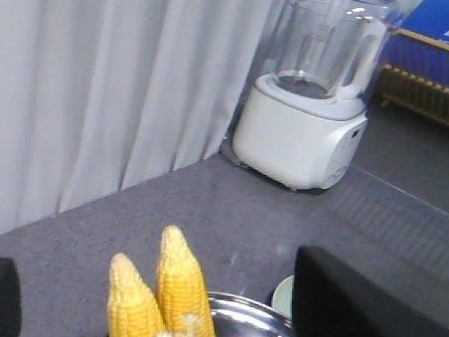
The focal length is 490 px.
the corn @ 182,295 distance along gripper axis: 236mm
the corn @ 182,295 L/R of the gripper: right
wrist cam up-down from the gripper axis to the corn @ 182,295: down by 181mm
